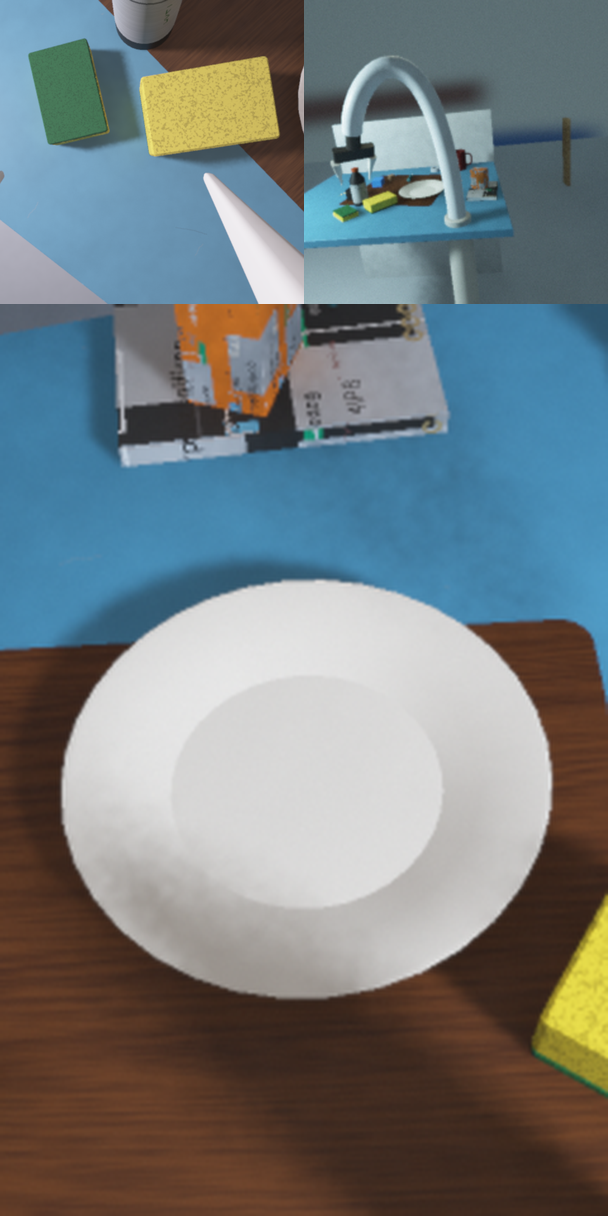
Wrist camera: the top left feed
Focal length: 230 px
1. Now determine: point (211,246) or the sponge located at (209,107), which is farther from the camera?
point (211,246)
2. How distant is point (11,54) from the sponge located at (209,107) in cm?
22.0
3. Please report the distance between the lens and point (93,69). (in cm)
22.0
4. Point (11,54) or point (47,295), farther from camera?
point (47,295)
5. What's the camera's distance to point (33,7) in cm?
23.8
